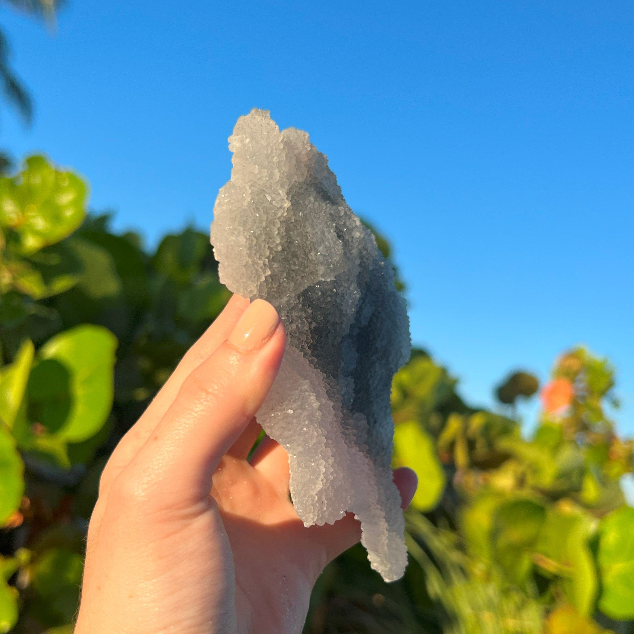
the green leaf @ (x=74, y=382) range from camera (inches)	31.0
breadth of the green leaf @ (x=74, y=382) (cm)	11.0
